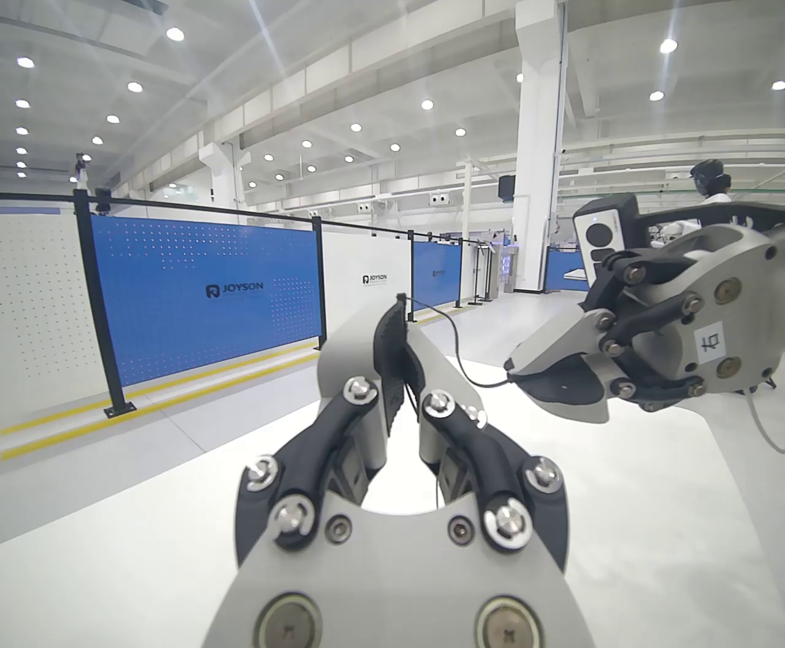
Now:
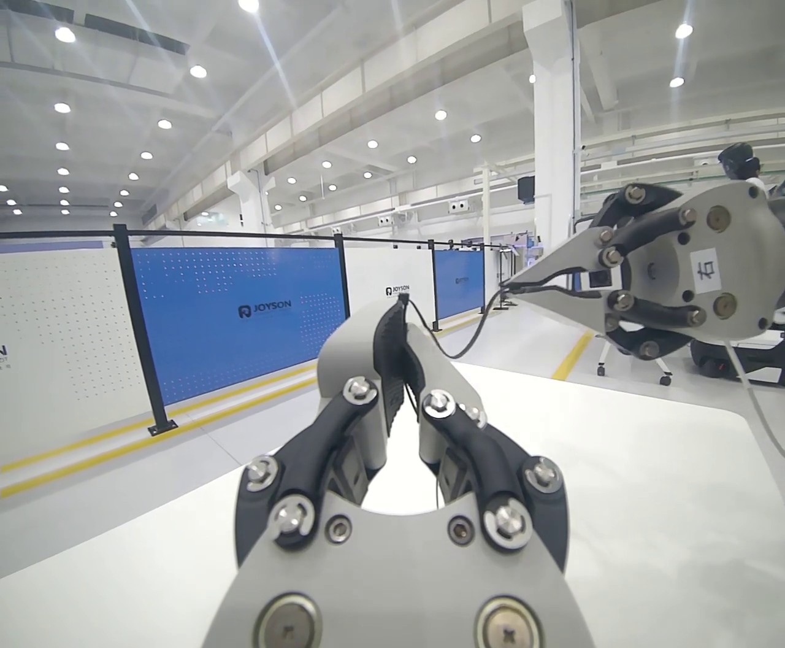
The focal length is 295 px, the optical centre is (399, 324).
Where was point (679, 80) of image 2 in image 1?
[659, 94]
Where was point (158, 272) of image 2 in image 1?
[120, 244]
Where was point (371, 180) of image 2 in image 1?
[353, 164]
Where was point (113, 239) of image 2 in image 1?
[72, 205]
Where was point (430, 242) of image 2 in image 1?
[410, 232]
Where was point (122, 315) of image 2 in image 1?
[77, 288]
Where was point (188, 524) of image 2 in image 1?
[151, 511]
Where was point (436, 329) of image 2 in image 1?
[412, 320]
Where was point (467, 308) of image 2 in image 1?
[442, 301]
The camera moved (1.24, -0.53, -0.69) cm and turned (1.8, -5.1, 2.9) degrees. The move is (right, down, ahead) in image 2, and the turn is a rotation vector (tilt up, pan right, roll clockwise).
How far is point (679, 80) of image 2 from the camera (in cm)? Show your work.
Match in image 1: (659, 94)
Lens distortion: too large to triangulate
Estimated depth ~ 375.6 cm
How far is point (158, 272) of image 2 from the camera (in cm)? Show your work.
Match in image 1: (120, 244)
Lens distortion: too large to triangulate
Estimated depth ~ 168.3 cm
